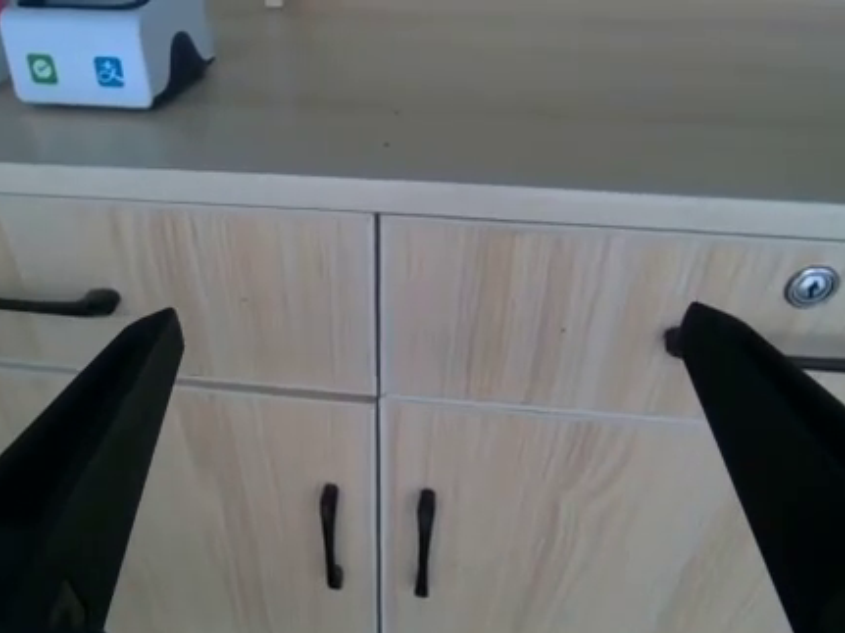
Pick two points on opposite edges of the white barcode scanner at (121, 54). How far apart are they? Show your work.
Real size ≈ 13.8 cm
Edge pixels: (8, 54), (212, 54)
Apparent size = 212 − 8 = 204 px
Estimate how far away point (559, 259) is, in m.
0.358
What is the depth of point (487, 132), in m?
0.396
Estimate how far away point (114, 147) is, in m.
0.372
